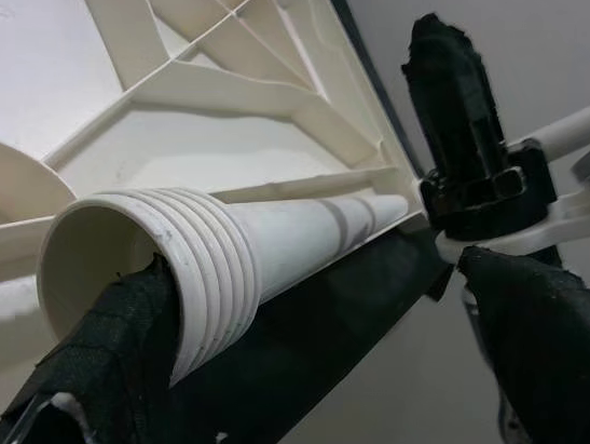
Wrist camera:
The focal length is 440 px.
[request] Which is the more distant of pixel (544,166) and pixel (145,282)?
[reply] Pixel (544,166)
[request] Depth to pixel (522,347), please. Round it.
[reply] 8 centimeters
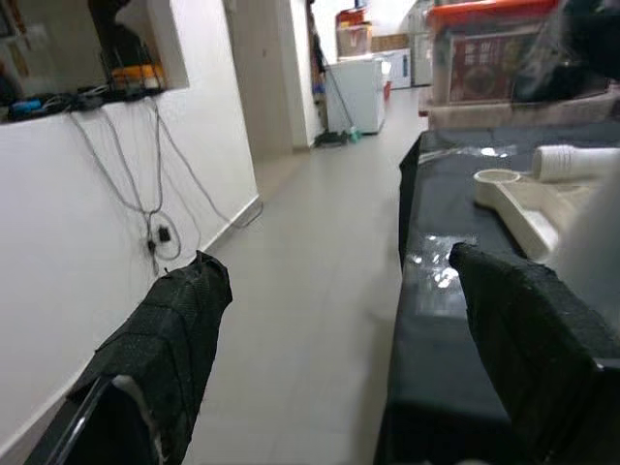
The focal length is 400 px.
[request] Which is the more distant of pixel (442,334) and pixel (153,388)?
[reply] Pixel (442,334)
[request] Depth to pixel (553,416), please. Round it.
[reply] 7 centimeters
